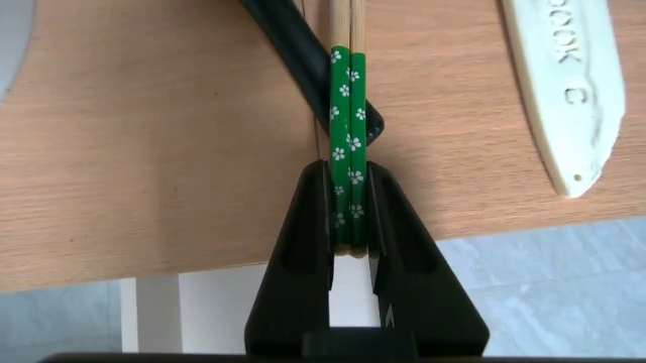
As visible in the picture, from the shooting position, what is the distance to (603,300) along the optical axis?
93.5cm

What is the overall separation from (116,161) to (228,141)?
0.172 feet

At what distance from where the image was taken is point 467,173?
6.51 inches

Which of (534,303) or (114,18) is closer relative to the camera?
(114,18)

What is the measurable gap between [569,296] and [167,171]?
45.09 inches

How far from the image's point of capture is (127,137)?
0.156m

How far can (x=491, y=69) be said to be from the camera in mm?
174

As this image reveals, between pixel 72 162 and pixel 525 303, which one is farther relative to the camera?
pixel 525 303

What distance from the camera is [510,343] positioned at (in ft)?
2.950

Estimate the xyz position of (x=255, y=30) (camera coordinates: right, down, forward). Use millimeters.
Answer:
(-33, -77, 168)

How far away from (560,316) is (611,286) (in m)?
0.178

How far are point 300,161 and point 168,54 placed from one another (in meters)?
0.086

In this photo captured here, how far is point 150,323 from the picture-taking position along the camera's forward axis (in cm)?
44.3

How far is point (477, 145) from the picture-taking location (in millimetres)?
168

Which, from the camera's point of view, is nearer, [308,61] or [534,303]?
[308,61]

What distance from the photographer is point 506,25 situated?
178 mm

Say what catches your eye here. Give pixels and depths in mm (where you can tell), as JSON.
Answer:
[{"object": "chopsticks", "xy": [346, 111]}, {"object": "black spoon", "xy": [292, 50], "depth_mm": 156}]

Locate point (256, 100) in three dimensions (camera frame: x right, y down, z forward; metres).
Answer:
(-0.032, -0.040, 0.163)
